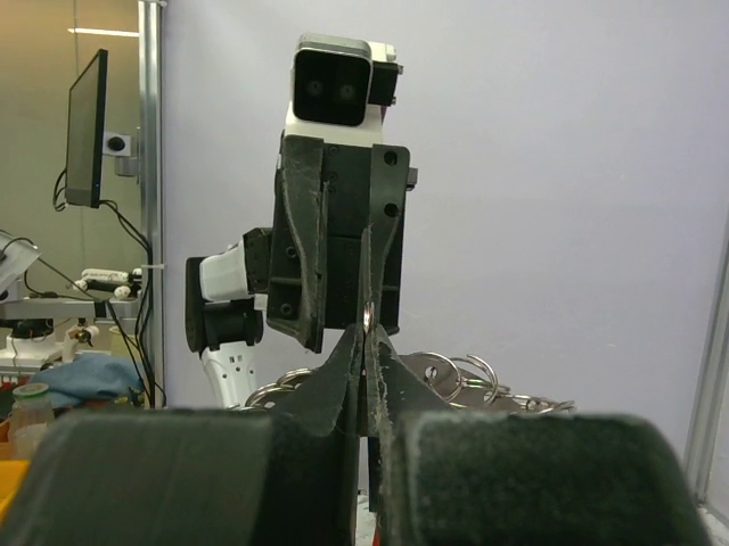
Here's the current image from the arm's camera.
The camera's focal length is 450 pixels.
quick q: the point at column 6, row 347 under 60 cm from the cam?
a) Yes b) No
b
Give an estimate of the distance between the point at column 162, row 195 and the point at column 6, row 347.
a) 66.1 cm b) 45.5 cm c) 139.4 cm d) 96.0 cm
d
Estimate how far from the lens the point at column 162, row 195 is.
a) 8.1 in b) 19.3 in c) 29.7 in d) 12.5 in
c
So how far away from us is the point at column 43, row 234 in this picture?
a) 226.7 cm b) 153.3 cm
a
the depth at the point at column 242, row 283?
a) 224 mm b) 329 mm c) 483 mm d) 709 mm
c
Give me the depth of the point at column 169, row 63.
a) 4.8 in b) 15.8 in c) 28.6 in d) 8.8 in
c
